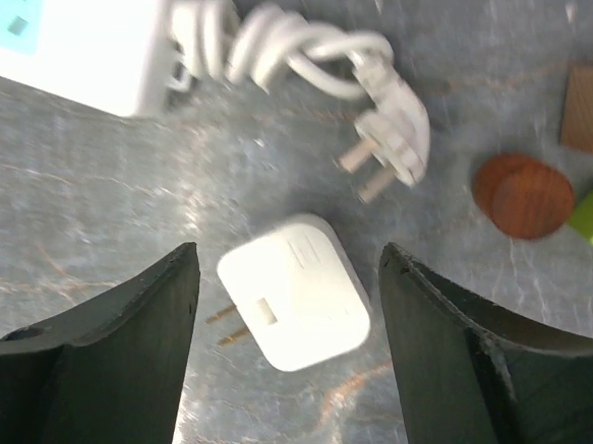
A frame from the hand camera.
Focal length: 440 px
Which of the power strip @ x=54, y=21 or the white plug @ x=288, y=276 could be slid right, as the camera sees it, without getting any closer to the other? the white plug
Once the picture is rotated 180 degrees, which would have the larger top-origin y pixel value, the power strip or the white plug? the power strip
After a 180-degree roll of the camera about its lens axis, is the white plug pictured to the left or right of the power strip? left
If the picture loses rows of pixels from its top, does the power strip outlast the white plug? no
